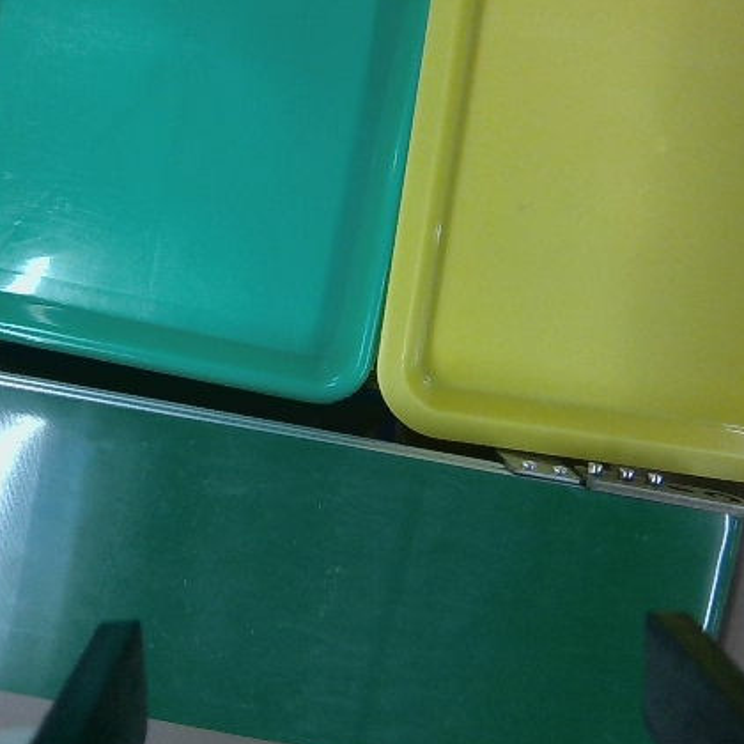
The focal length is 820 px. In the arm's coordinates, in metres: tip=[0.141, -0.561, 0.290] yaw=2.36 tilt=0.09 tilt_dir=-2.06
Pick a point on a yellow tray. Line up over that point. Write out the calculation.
Yellow tray: at (640, 271)
Spot straight below the gripper: (367, 448)
Offset right in the picture ≈ 0.147 m
Offset up in the picture ≈ 0.082 m
Picture right, in the arm's axes = (cos(yaw), sin(yaw)) = (cos(2.36), sin(2.36)) = (-0.710, 0.704)
Picture up, in the arm's axes = (-sin(yaw), cos(yaw)) = (-0.704, -0.710)
Move = offset right × picture right + offset up × picture up = 0.147 × (-0.710, 0.704) + 0.082 × (-0.704, -0.710) = (-0.162, 0.045) m
New position = tip + move = (0.141, -0.561) + (-0.162, 0.045) = (-0.021, -0.516) m
Distance to move = √((-0.162)² + 0.045²) = 0.168 m
Already lined up (within 0.02 m)? 0.168 ≥ 0.02, so no
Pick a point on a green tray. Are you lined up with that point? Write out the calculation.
Green tray: at (165, 116)
Spot straight below the gripper: (367, 448)
Offset right in the picture ≈ -0.103 m
Offset up in the picture ≈ 0.169 m
Picture right, in the arm's axes = (cos(yaw), sin(yaw)) = (cos(2.36), sin(2.36)) = (-0.710, 0.704)
Picture up, in the arm's axes = (-sin(yaw), cos(yaw)) = (-0.704, -0.710)
Move = offset right × picture right + offset up × picture up = -0.103 × (-0.710, 0.704) + 0.169 × (-0.704, -0.710) = (-0.046, -0.193) m
New position = tip + move = (0.141, -0.561) + (-0.046, -0.193) = (0.095, -0.754) m
Distance to move = √((-0.046)² + (-0.193)²) = 0.198 m
Lined up (within 0.02 m)? 0.198 ≥ 0.02, so no
